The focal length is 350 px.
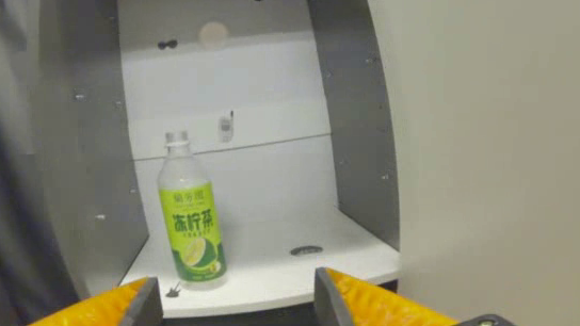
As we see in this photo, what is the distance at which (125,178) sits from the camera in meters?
0.518

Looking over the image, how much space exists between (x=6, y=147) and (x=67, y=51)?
2.488ft

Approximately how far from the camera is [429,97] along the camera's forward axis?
30.2cm

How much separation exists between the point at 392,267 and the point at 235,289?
0.201 m

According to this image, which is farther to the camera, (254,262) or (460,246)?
(254,262)

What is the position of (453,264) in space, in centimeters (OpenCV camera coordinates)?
(16.4, 12.1, 30.1)

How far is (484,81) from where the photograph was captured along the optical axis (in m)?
0.226

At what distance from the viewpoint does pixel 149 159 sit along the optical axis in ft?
1.926

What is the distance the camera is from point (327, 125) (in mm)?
649

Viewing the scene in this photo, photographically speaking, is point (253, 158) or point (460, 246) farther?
point (253, 158)

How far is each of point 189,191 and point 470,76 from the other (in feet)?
1.022

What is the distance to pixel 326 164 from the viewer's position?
66.3 centimetres

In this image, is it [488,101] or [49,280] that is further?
[49,280]

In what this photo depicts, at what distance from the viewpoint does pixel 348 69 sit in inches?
19.78

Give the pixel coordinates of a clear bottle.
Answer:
[191,211]

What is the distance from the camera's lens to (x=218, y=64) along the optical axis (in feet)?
1.931

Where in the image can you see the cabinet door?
(540, 84)

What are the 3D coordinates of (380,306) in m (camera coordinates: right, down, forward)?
(0.037, 0.066, 0.122)

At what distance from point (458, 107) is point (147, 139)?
514mm
